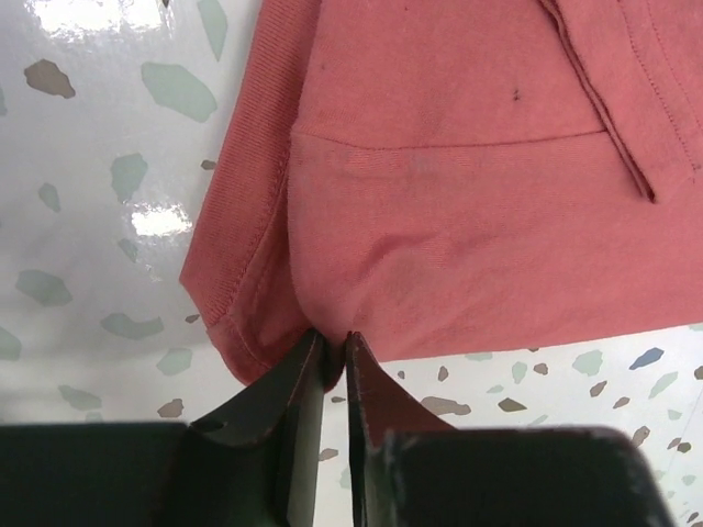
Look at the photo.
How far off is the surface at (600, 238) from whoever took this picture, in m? 0.171 meters
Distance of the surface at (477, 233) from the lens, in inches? 6.2 inches
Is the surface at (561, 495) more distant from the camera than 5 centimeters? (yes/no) no
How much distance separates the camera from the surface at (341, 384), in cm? 9.5 centimeters
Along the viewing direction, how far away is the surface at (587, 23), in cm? 12.9 centimeters
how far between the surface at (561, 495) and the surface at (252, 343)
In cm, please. 13.1 centimeters
